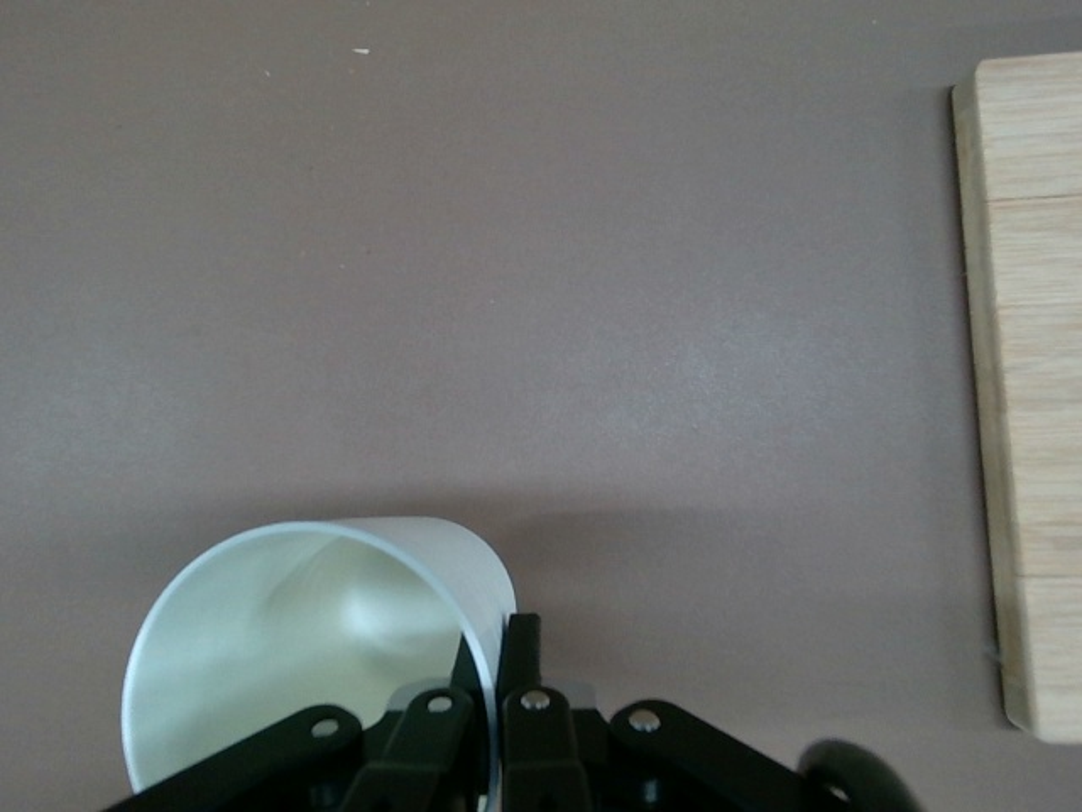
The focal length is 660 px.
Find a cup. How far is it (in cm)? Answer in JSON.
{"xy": [289, 650], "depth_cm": 17.9}
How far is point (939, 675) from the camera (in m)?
0.23
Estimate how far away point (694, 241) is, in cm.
25.0
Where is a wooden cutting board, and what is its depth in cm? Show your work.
Position in the image: (1032, 389)
Opposite edges: (1016, 58), (1016, 726)
Size in pixels = 726 - 58 = 668 px
Real size: about 23.5 cm
Distance from the camera = focal length * real size / size in pixels = 660 * 23.5 / 668 = 23.2 cm
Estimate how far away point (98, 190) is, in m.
0.26
